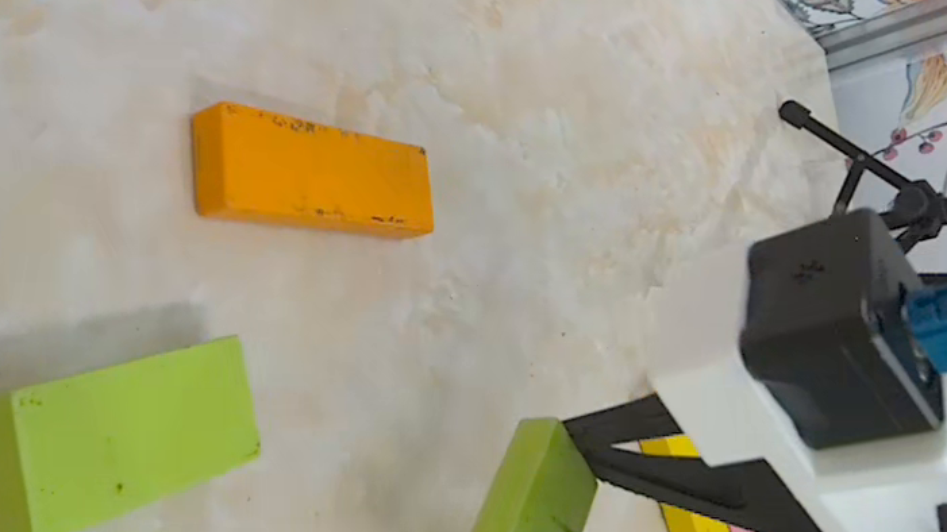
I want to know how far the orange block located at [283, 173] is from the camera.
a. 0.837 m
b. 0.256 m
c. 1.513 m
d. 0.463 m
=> b
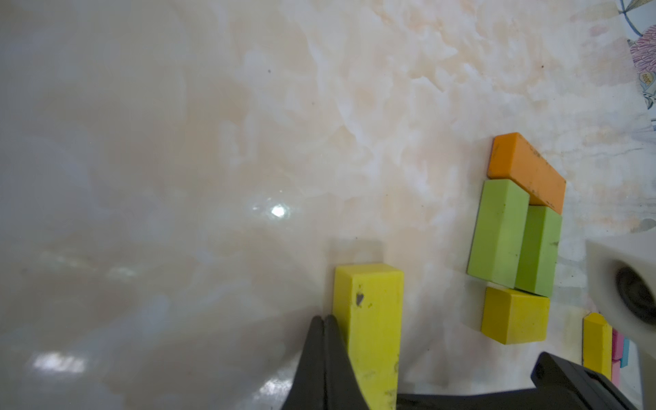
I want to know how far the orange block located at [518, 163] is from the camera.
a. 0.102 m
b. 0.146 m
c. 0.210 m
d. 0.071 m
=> b
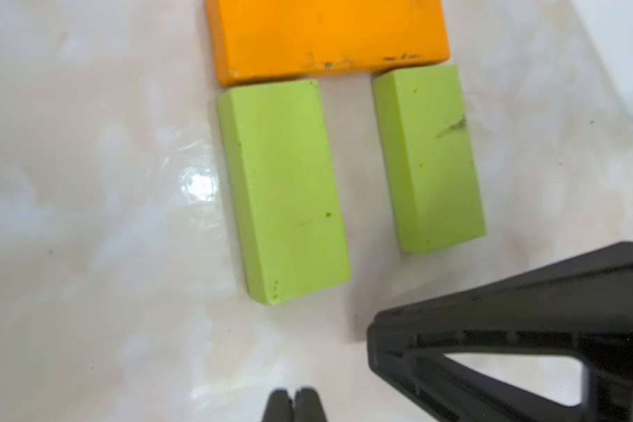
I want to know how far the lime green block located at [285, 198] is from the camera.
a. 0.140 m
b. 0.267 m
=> a
